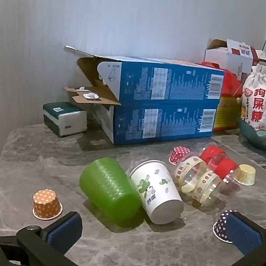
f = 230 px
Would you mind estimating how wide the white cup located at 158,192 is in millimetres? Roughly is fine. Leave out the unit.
51
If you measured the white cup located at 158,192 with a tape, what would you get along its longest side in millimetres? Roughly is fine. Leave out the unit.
96
